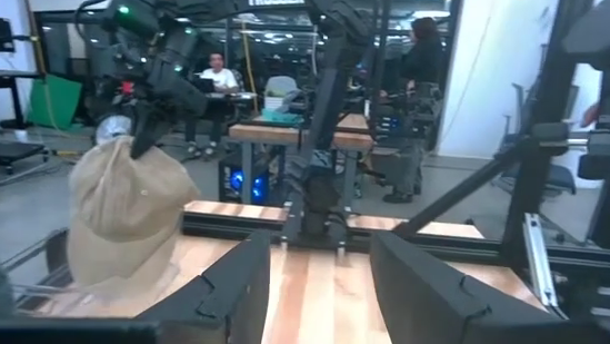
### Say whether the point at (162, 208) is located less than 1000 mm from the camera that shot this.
Yes.

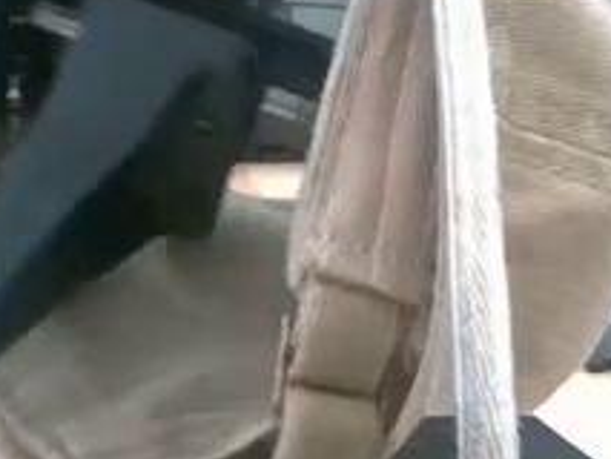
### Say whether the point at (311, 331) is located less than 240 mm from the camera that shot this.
Yes.

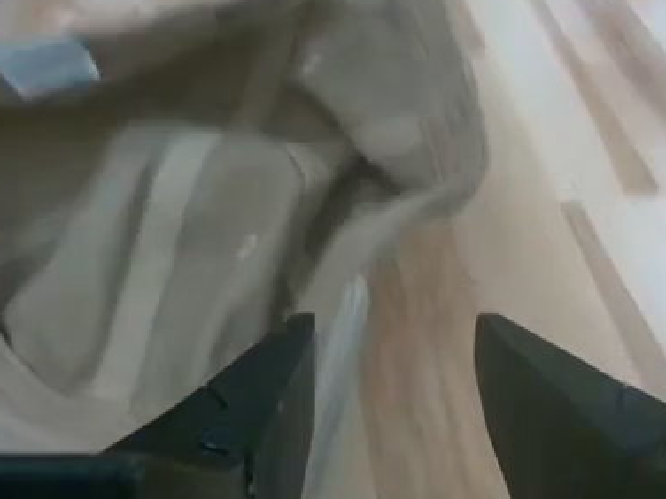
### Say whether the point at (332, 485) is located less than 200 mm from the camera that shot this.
Yes.

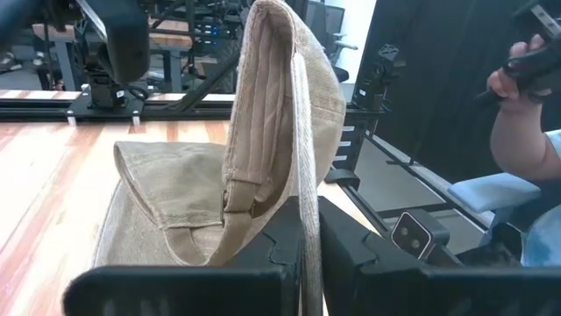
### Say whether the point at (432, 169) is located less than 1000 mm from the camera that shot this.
No.

